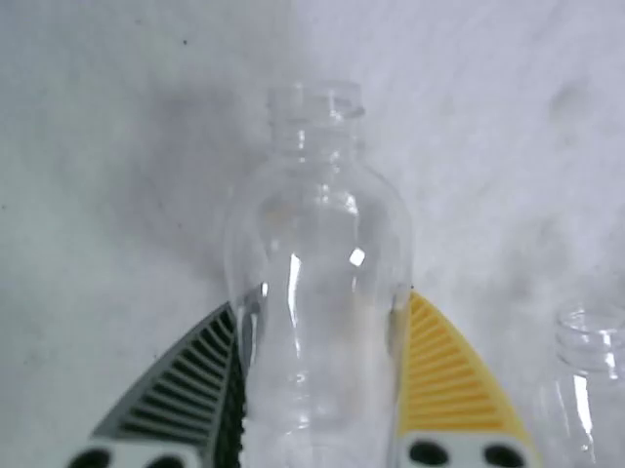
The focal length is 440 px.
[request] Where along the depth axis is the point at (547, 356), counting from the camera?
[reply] 0.15 metres.
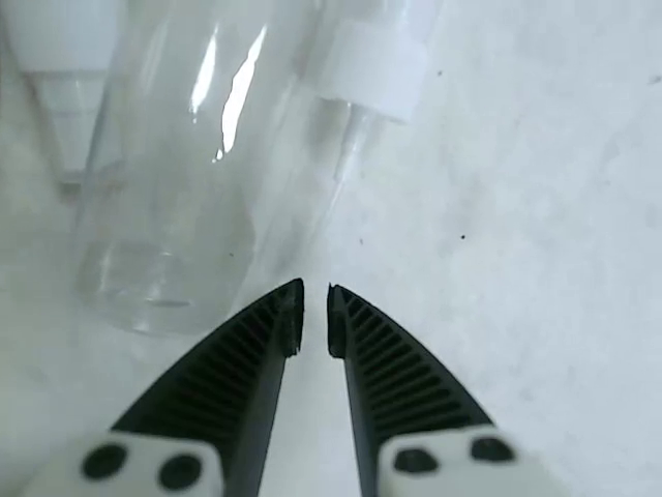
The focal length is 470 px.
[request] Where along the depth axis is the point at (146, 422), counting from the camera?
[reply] 0.08 metres.
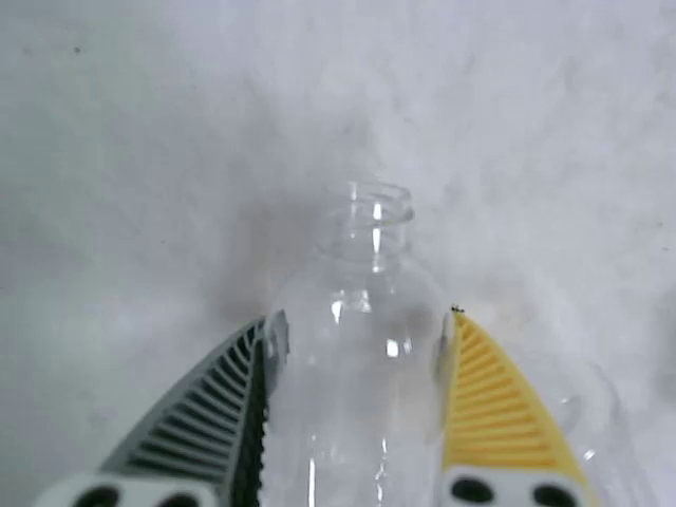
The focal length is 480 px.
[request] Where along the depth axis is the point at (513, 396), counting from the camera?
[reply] 0.09 metres.
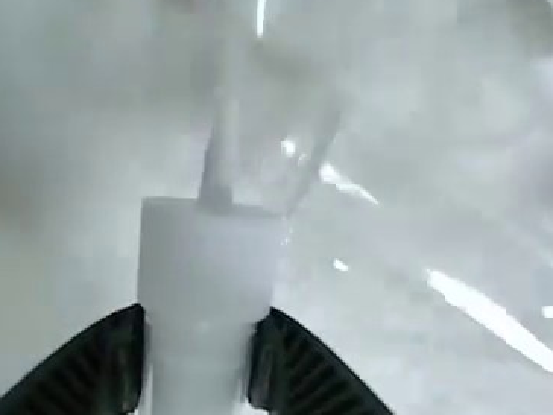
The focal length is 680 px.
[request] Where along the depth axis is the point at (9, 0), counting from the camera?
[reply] 0.16 metres.
